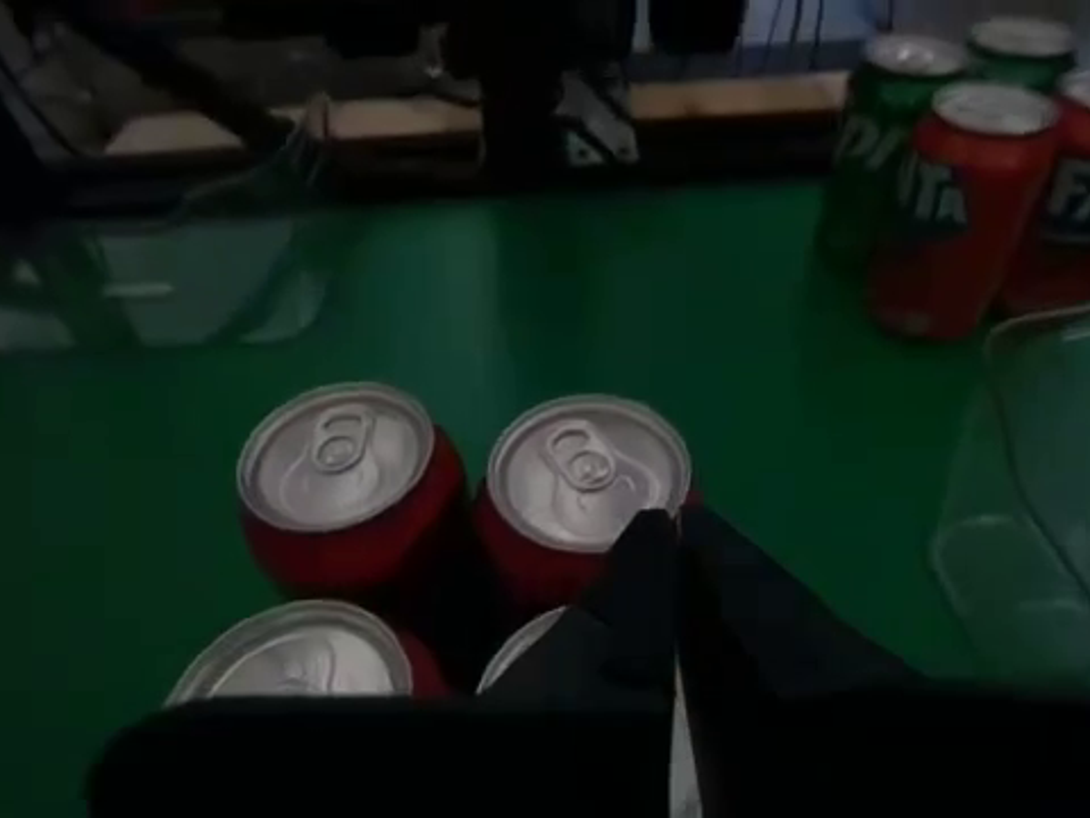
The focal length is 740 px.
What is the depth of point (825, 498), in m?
0.338
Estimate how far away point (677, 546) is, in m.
0.090
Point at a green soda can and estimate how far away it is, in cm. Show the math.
Location: (1023, 46)
Opposite edges: (971, 38), (1074, 63)
Size in the image = sqrt((1074 - 971)^2 + (63 - 38)^2) = 106 px
Physical size: about 5.2 cm
Depth = focal length * physical size / size in the image = 740 * 5.2 / 106 = 36.3 cm
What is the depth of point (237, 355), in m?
0.425
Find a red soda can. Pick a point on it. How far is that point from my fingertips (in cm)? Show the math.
Where the fingertips would meet: at (653, 539), depth: about 10.9 cm
Red soda can: at (977, 167), depth: about 32.7 cm
Forward = object depth - fingertip depth = 32.7 - 10.9 = 21.8 cm
Right of the fingertips: about 16.6 cm
Down from the fingertips: about -12.8 cm
Straight-line distance = sqrt(forward^2 + right^2 + down^2) = sqrt(21.8^2 + 16.6^2 + (-12.8)^2) = 30.2 cm
